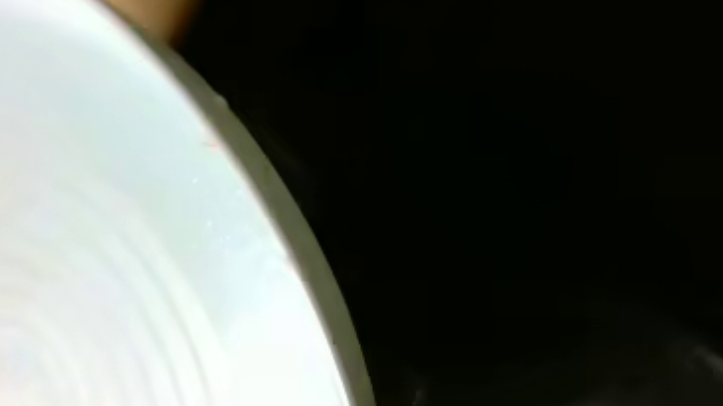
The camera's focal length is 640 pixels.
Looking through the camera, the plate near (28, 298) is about 13 cm away.
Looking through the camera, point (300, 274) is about 9 cm away.
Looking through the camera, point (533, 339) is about 17 cm away.
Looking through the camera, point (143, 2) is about 23 cm away.
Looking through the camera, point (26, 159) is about 12 cm away.
